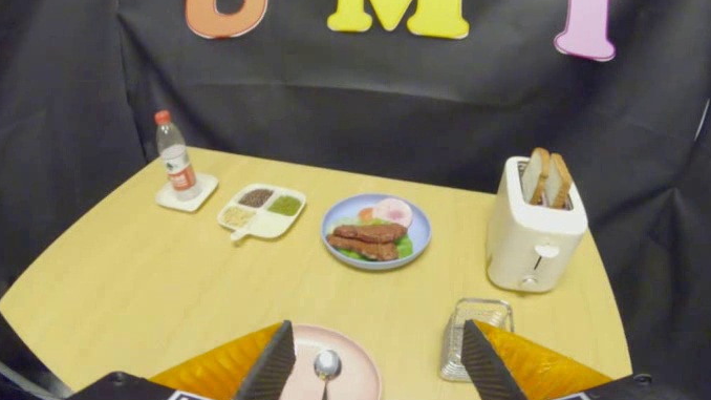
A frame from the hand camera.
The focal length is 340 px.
Looking at the bottle at <176, 159> and the pink plate at <350, 399>, what sits nearer the lens is the pink plate.
The camera is separated from the white toaster at <532, 235> by 42.2 cm.
Relative to the camera, the white divided dish at <262, 210> sits at a depth of 66.9 cm.
Relative to the camera, the point at <227, 229> sits at a depth of 63.7 cm.
Between the point at <304, 358> and the point at <541, 11>, the one that lies farther from the camera is the point at <541, 11>.
Of the point at <338, 48> and the point at <599, 355>, the more distant from the viewpoint is the point at <338, 48>.
The 3D distance between the bottle at <176, 159> and the white toaster at <532, 235> comes to 67.2 cm.
